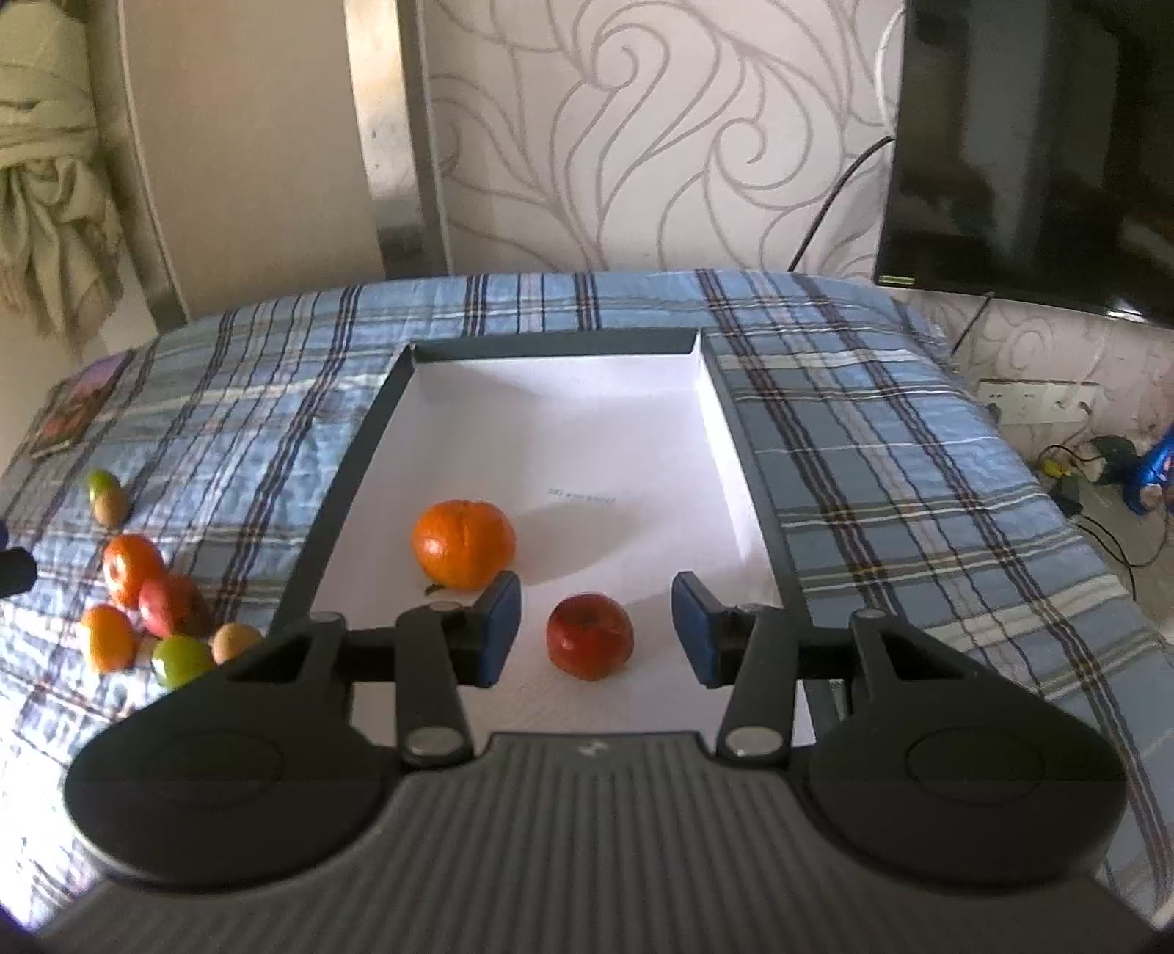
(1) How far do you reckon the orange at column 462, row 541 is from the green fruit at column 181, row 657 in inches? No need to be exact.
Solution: 5
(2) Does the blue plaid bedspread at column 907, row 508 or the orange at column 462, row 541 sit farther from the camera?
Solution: blue plaid bedspread
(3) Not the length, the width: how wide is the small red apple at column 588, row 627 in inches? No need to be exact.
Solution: 1
